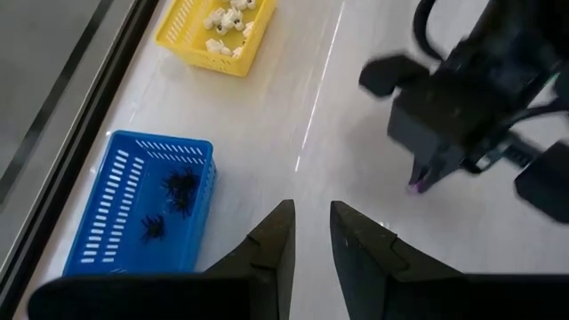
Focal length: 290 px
* **tool-frame up/down offset to the yellow basket at pixel 182,36:** up: 8.3 cm
* **the yellow basket at pixel 182,36 forward offset from the gripper tips along the gripper's axis:** 30.3 cm
* **the blue basket at pixel 145,156 distance (gripper tips):** 28.8 cm
* **L/R of the yellow basket at pixel 182,36 w.r.t. gripper:** left
